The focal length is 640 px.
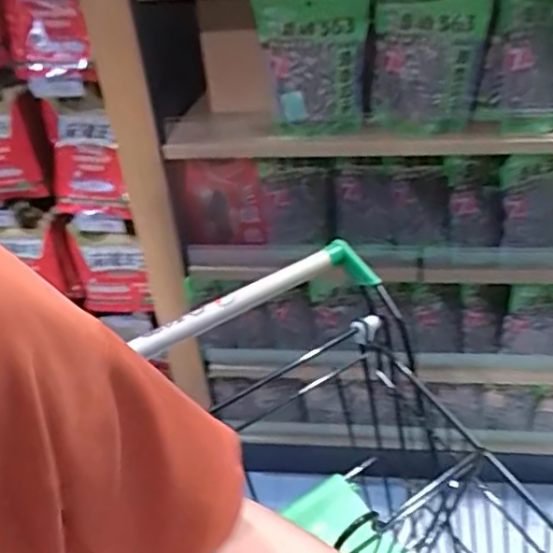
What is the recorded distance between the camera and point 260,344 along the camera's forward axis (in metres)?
1.39

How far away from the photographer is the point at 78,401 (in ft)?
0.78

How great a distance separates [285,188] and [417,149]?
27.7 cm

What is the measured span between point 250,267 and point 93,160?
0.43 meters

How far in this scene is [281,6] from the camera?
1025 mm

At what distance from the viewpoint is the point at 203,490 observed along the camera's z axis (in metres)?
0.32

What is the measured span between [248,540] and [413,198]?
0.89 meters

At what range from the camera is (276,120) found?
3.771 ft

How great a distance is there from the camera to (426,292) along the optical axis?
4.241 ft

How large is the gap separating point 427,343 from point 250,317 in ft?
1.28

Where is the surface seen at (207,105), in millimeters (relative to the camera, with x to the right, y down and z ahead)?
(-133, -332, 1253)

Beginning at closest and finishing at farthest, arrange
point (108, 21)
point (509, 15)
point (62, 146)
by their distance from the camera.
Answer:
1. point (108, 21)
2. point (509, 15)
3. point (62, 146)

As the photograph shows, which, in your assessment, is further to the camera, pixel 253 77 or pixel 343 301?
pixel 343 301

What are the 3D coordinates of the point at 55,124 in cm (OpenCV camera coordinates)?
(-48.0, -33.0, 141.9)

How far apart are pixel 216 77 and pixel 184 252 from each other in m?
0.34

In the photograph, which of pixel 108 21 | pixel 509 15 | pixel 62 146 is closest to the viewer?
pixel 108 21

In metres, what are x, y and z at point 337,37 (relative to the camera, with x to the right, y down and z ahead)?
(0.102, -0.395, 1.062)

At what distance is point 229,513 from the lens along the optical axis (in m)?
0.34

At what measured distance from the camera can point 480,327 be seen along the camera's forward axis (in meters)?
1.34

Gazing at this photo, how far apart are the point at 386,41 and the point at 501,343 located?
0.66m

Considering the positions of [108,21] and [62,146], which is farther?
[62,146]

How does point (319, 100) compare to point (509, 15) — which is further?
point (509, 15)

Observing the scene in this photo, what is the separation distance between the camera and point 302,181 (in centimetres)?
125.9
